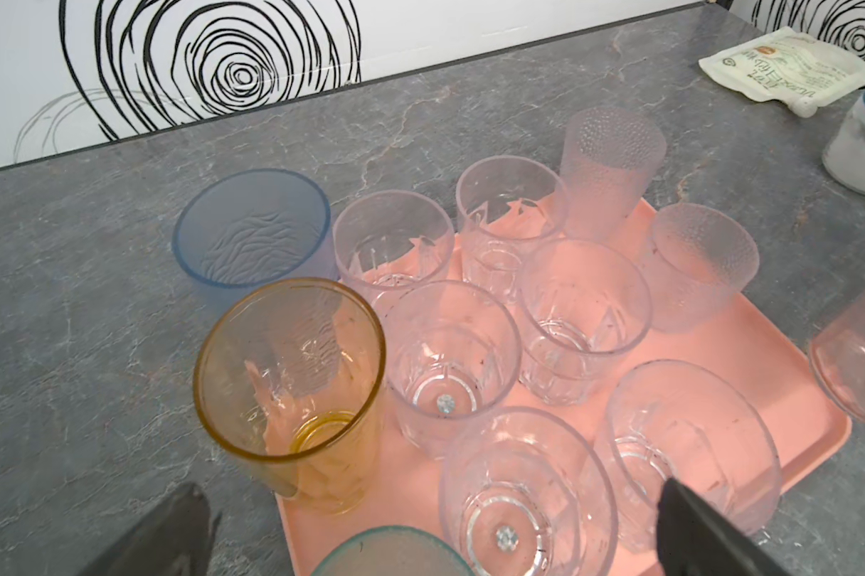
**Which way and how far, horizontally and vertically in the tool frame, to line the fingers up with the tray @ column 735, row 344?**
24.3 centimeters to the right / 15.8 centimeters down.

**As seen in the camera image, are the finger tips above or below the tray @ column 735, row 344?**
Below.

